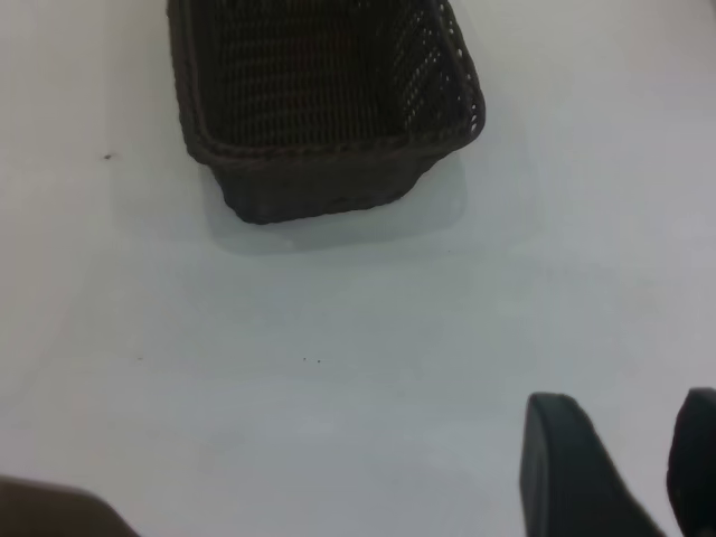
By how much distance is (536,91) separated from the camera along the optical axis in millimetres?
596

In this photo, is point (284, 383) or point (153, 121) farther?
point (153, 121)

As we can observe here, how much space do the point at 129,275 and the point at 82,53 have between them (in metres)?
0.224

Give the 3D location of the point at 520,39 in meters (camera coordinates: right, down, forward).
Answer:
(0.154, -0.215, 0.628)

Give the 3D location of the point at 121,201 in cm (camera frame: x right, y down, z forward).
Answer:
(-17.1, -5.4, 50.8)

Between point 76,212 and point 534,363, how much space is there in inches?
13.56

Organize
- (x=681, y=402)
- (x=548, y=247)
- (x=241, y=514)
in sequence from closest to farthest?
(x=241, y=514), (x=681, y=402), (x=548, y=247)

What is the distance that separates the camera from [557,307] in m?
0.490

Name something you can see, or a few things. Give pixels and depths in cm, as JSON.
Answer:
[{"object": "basket", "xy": [323, 105], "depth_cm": 55.7}]

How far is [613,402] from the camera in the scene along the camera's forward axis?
457 millimetres

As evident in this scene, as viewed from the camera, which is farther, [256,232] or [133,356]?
[256,232]

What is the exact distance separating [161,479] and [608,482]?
0.362m

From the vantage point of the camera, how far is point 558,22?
0.643 m

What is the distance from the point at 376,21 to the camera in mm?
574

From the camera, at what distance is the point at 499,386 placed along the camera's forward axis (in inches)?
17.97

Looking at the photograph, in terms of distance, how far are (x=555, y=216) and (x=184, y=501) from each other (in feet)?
1.107

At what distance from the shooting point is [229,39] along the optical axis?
58.1cm

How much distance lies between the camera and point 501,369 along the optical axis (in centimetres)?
46.3
